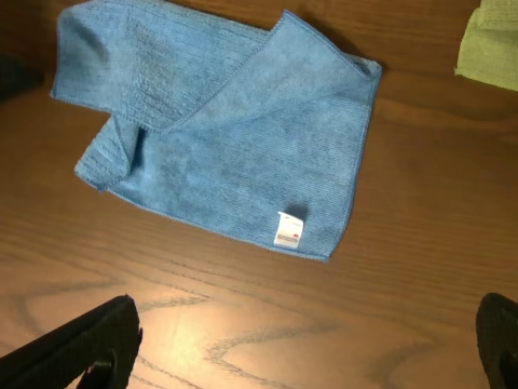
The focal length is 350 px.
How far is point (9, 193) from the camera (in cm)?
33.2
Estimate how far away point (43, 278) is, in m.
0.32
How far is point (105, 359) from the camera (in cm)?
8.2
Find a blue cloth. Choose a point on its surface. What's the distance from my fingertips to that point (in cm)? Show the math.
Where the fingertips would meet: at (301, 321), depth ≈ 9.5 cm
Blue cloth: at (227, 145), depth ≈ 31.2 cm
Ahead = object depth - fingertip depth = 31.2 - 9.5 = 21.7 cm
Right of the fingertips ≈ -6.7 cm
Down from the fingertips ≈ -7.7 cm
Distance = sqrt(ahead^2 + right^2 + down^2) = sqrt(21.7^2 + (-6.7)^2 + (-7.7)^2) = 24.0 cm
